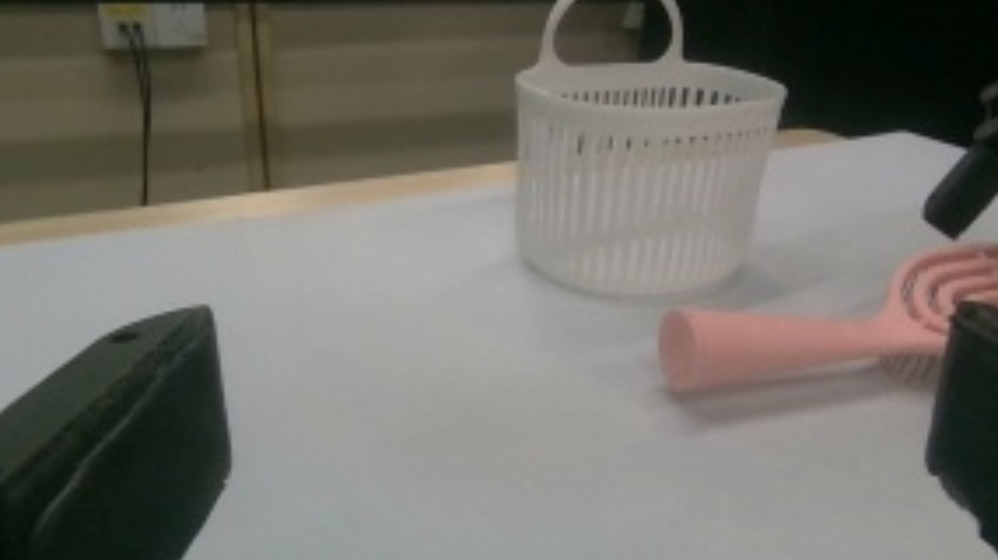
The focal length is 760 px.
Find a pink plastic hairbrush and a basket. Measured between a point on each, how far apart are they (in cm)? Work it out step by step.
Pink plastic hairbrush: at (726, 348), depth ≈ 27.3 cm
Basket: at (646, 134), depth ≈ 32.2 cm
Offset in the image plane ≈ 8.9 cm
Depth offset = 32.2 - 27.3 = 4.9 cm
Distance = √(offset in the image plane² + depth offset²) = √(8.9² + 4.9²) = 10.2 cm
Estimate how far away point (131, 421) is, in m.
0.070
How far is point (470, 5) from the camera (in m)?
1.549
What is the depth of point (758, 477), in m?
0.255
